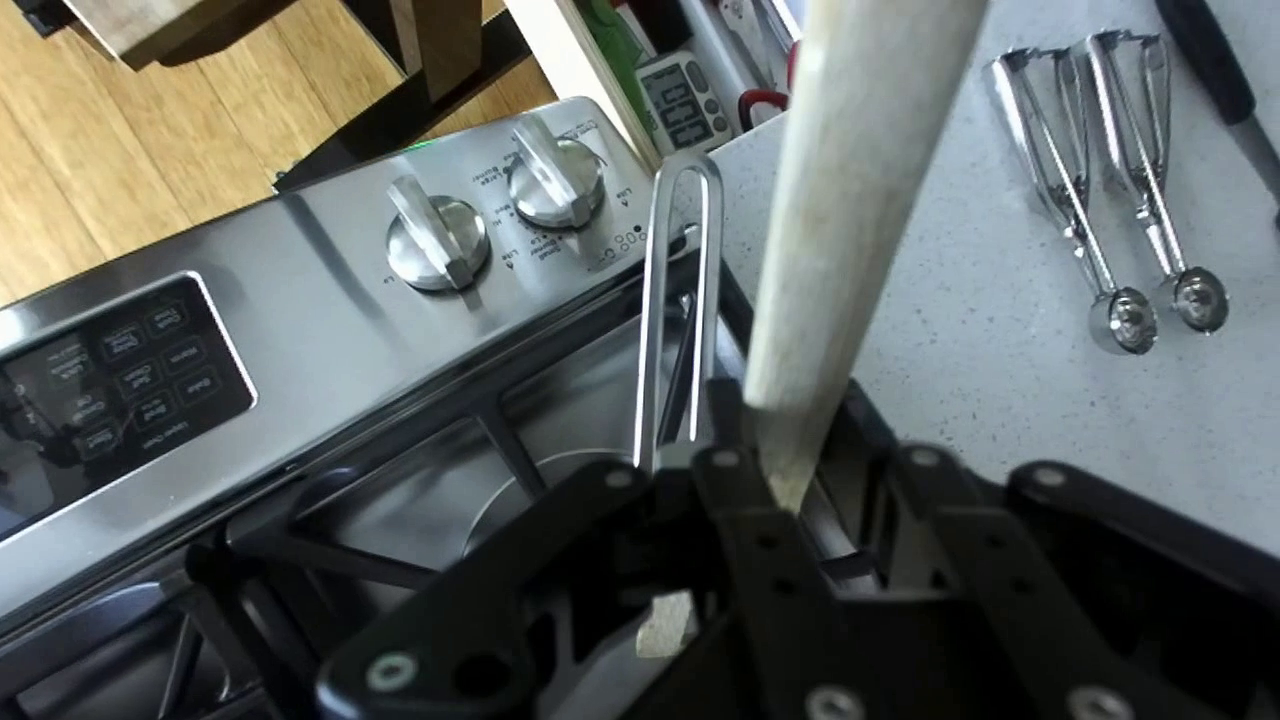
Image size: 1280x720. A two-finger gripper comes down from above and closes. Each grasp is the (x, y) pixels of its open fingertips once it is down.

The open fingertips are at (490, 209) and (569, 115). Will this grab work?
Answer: Yes

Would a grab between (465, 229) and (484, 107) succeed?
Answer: No

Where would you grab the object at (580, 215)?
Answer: [[537, 255], [571, 110]]

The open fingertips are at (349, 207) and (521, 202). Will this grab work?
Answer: Yes

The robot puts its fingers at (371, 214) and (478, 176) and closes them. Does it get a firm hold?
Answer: Yes

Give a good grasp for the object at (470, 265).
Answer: [[414, 159], [465, 319]]

